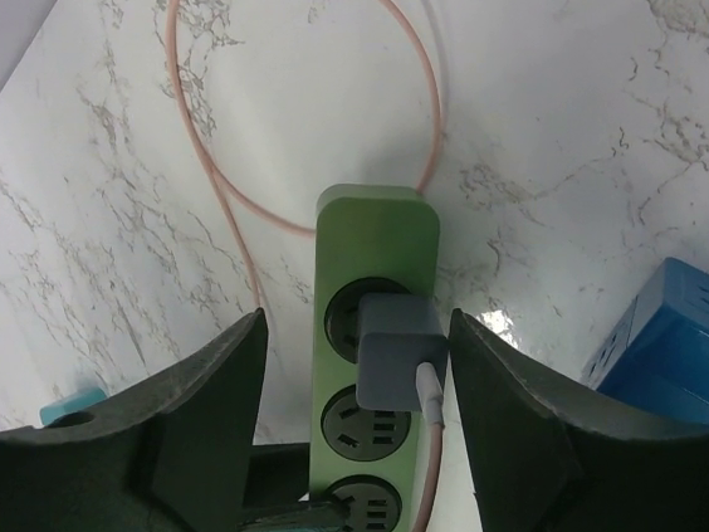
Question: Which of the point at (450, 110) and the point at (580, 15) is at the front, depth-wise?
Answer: In the depth comparison of the point at (450, 110) and the point at (580, 15), the closer one is the point at (580, 15).

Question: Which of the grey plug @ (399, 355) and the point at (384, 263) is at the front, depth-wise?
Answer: In the depth comparison of the grey plug @ (399, 355) and the point at (384, 263), the closer one is the grey plug @ (399, 355).

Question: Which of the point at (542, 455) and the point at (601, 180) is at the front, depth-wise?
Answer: In the depth comparison of the point at (542, 455) and the point at (601, 180), the closer one is the point at (542, 455).

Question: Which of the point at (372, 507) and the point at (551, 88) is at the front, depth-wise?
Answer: In the depth comparison of the point at (372, 507) and the point at (551, 88), the closer one is the point at (551, 88).

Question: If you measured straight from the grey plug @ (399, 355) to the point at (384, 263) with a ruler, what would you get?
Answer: Taking depth into account, the grey plug @ (399, 355) and the point at (384, 263) are 4.2 cm apart.

